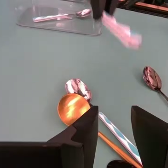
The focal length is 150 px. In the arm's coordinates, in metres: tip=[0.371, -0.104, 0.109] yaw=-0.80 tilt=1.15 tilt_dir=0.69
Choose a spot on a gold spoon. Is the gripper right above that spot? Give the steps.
Gold spoon: pixel (72, 107)
Spot straight below the gripper: (92, 165)
Offset right in the picture ≈ -0.036 m
Offset up in the picture ≈ 0.065 m
Picture right, in the arm's axes = (cos(yaw), sin(yaw)) = (cos(-0.80), sin(-0.80)) = (0.697, -0.717)
Picture up, in the arm's axes = (-sin(yaw), cos(yaw)) = (0.717, 0.697)
Move = offset right × picture right + offset up × picture up = -0.036 × (0.697, -0.717) + 0.065 × (0.717, 0.697) = (0.022, 0.071) m
Target = tip + move = (0.371, -0.104) + (0.022, 0.071) = (0.393, -0.033) m
Distance to move = √(0.022² + 0.071²) = 0.074 m
Lined up (within 0.02 m)? 0.074 ≥ 0.02, so no
